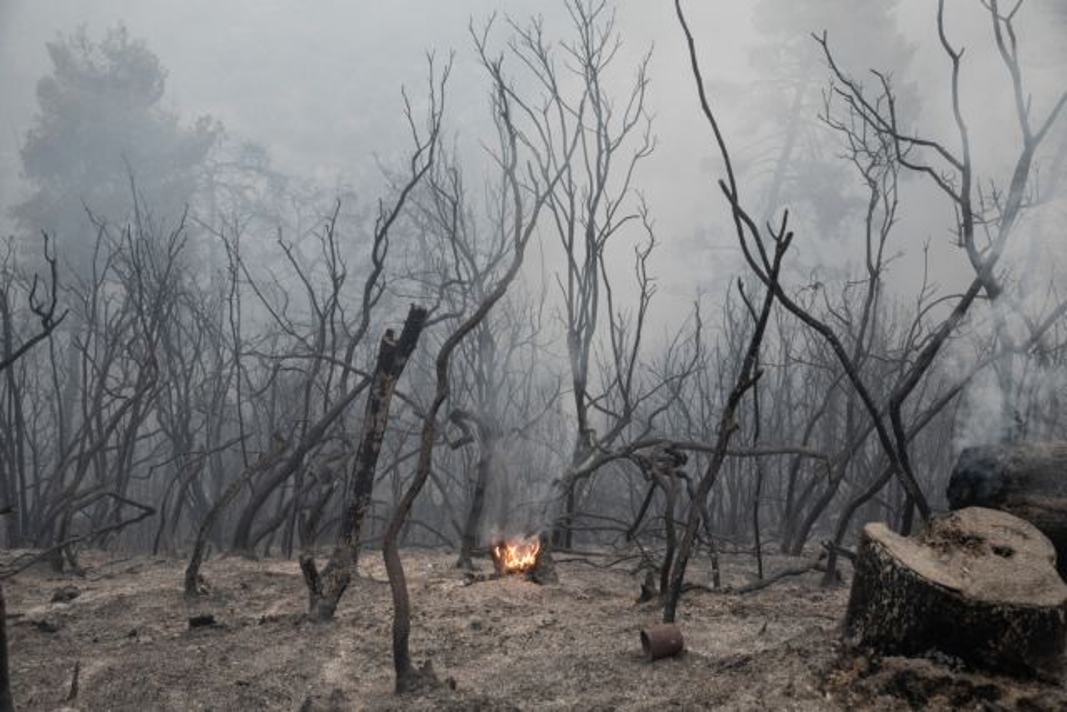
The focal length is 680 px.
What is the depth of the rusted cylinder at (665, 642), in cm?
335.6
